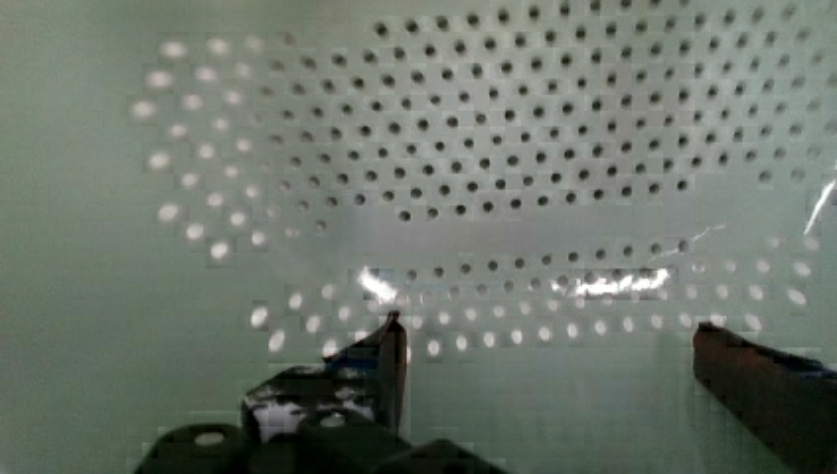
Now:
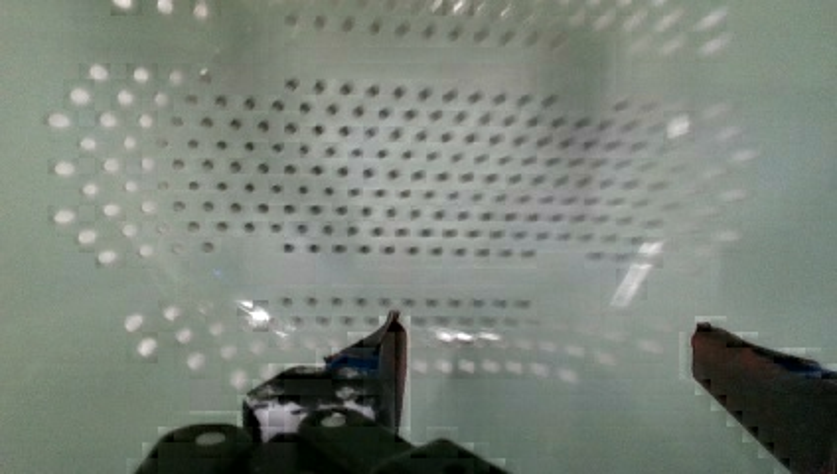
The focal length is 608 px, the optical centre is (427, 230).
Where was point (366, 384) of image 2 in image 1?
on the gripper
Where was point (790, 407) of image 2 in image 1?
on the gripper
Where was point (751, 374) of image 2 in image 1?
on the gripper
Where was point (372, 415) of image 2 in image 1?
on the gripper
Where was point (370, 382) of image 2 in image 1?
on the gripper
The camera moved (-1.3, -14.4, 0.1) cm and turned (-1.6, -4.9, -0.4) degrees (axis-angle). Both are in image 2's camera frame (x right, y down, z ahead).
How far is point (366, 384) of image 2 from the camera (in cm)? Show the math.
In image 1: it moves with the camera, so can't triangulate
Estimated depth ≈ 11.9 cm
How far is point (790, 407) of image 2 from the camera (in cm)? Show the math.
In image 1: it moves with the camera, so can't triangulate
Estimated depth ≈ 12.7 cm
